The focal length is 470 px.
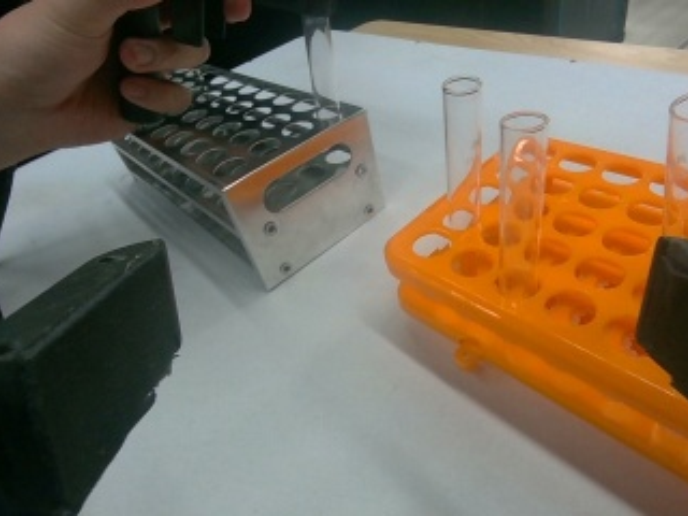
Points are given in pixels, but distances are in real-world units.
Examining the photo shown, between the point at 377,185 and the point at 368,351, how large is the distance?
12.1cm

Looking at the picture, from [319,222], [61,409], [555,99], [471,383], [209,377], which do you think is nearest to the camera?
[61,409]

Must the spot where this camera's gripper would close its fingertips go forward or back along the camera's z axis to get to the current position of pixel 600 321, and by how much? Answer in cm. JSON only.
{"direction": "forward", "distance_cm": 4.7}

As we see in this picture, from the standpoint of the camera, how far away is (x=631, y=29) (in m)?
2.063

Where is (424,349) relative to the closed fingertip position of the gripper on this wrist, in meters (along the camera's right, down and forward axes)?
(0.024, 0.037, 0.118)

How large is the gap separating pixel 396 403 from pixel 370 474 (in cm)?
3.4

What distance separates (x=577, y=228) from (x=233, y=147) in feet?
0.621

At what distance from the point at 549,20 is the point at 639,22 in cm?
103.0

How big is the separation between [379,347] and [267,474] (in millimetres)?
78

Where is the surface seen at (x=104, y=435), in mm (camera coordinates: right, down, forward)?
(-33, 24, 65)

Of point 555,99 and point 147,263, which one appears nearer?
point 147,263

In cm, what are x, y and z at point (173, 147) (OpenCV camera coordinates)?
(-10.6, -6.9, 29.7)

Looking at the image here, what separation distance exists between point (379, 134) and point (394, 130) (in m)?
0.014

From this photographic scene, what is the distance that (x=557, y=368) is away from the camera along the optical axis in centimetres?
16.3

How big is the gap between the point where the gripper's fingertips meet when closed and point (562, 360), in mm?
82

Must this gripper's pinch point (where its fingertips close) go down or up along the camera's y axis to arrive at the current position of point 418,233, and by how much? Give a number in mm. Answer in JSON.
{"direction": "up", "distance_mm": 20}

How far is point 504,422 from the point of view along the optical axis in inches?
7.55

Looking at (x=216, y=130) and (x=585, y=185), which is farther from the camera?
(x=216, y=130)

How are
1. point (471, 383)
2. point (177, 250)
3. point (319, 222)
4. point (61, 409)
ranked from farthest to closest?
point (177, 250) > point (319, 222) > point (471, 383) > point (61, 409)

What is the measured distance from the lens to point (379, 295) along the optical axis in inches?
10.35

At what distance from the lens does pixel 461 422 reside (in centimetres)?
19.6

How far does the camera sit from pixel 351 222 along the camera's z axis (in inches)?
12.13

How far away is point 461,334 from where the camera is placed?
0.203 meters

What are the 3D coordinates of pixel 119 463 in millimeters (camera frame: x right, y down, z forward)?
(-104, 96, 222)

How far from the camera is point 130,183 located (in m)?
0.443

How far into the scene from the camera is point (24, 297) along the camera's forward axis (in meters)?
0.344

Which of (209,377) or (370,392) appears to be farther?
(209,377)
